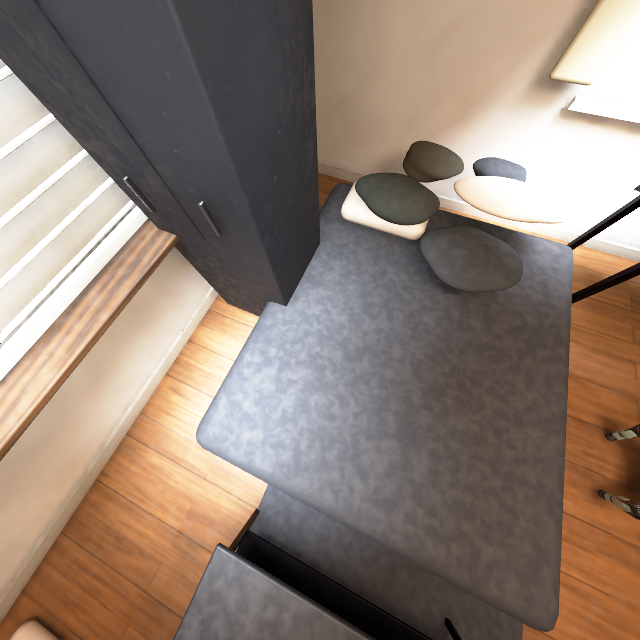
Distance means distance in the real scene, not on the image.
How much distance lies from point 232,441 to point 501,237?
6.414 ft

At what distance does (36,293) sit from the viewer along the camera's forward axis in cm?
87.4

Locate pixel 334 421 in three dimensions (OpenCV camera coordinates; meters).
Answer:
(0.069, 0.484, 1.083)

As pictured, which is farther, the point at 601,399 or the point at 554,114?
the point at 601,399

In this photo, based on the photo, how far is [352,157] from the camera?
212.2 centimetres

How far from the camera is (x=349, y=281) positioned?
1362 mm

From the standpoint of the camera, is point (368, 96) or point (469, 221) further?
point (368, 96)

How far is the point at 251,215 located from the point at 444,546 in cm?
143.0

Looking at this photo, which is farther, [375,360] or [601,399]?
[601,399]

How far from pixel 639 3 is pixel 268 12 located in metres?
1.67

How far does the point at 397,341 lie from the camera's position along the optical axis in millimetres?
1219

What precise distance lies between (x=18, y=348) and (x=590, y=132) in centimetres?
310.1

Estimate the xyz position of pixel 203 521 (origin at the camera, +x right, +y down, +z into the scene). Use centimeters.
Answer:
(-67.9, 117.5, 132.4)

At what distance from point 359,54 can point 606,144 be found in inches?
65.82

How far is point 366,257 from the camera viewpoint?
1422 millimetres

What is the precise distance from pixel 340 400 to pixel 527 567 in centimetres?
92.9

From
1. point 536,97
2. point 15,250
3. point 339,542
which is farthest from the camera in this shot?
point 536,97

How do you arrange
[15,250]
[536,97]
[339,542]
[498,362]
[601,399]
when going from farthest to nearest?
1. [601,399]
2. [536,97]
3. [339,542]
4. [498,362]
5. [15,250]

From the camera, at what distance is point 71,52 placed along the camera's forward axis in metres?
0.46

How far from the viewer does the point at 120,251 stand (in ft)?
3.37

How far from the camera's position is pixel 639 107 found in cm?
123.4

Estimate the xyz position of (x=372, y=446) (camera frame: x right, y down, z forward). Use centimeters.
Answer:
(24.1, 58.0, 104.1)

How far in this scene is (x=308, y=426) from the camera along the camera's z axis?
1078mm
